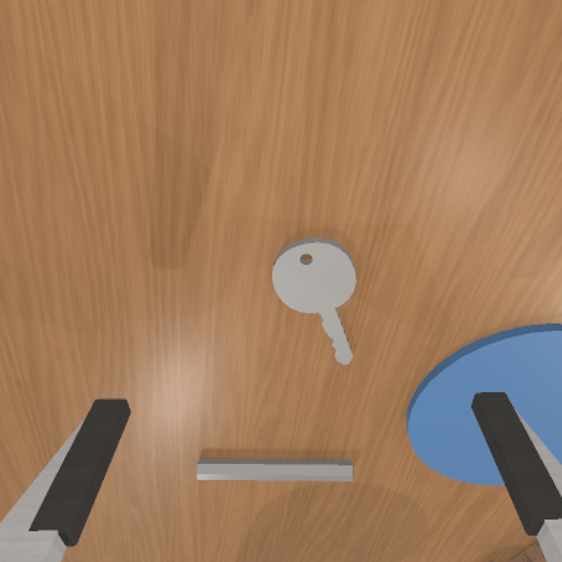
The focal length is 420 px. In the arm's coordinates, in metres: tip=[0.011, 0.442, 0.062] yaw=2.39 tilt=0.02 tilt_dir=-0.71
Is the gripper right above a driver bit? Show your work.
Driver bit: pixel (275, 470)
Spot straight below the gripper: (303, 341)
Offset right in the picture ≈ -0.012 m
Offset up in the picture ≈ -0.070 m
Picture right, in the arm's axes = (cos(yaw), sin(yaw)) = (cos(2.39), sin(2.39)) = (-0.731, 0.683)
Picture up, in the arm's axes = (-sin(yaw), cos(yaw)) = (-0.683, -0.731)
Move = offset right × picture right + offset up × picture up = -0.012 × (-0.731, 0.683) + (-0.070) × (-0.683, -0.731) = (0.057, 0.043) m
Goal = tip + move = (0.011, 0.442) + (0.057, 0.043) = (0.068, 0.485) m
Distance to move = √(0.057² + 0.043²) = 0.071 m
Lined up (within 0.02 m)? 0.071 ≥ 0.02, so no
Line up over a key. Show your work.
Key: pixel (318, 284)
Spot straight below the gripper: (303, 341)
Offset right in the picture ≈ 0.005 m
Offset up in the picture ≈ 0.027 m
Picture right, in the arm's axes = (cos(yaw), sin(yaw)) = (cos(2.39), sin(2.39)) = (-0.731, 0.683)
Picture up, in the arm's axes = (-sin(yaw), cos(yaw)) = (-0.683, -0.731)
Move = offset right × picture right + offset up × picture up = 0.005 × (-0.731, 0.683) + 0.027 × (-0.683, -0.731) = (-0.022, -0.016) m
Goal = tip + move = (0.011, 0.442) + (-0.022, -0.016) = (-0.011, 0.426) m
Distance to move = √((-0.022)² + (-0.016)²) = 0.027 m
Lined up before the move (within 0.02 m)? 0.027 ≥ 0.02, so no
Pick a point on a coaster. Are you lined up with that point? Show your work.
Coaster: pixel (546, 385)
Spot straight below the gripper: (303, 341)
Offset right in the picture ≈ 0.093 m
Offset up in the picture ≈ -0.019 m
Picture right, in the arm's axes = (cos(yaw), sin(yaw)) = (cos(2.39), sin(2.39)) = (-0.731, 0.683)
Picture up, in the arm's axes = (-sin(yaw), cos(yaw)) = (-0.683, -0.731)
Move = offset right × picture right + offset up × picture up = 0.093 × (-0.731, 0.683) + (-0.019) × (-0.683, -0.731) = (-0.055, 0.077) m
Goal = tip + move = (0.011, 0.442) + (-0.055, 0.077) = (-0.044, 0.519) m
Distance to move = √((-0.055)² + 0.077²) = 0.095 m
Lined up (within 0.02 m)? 0.095 ≥ 0.02, so no
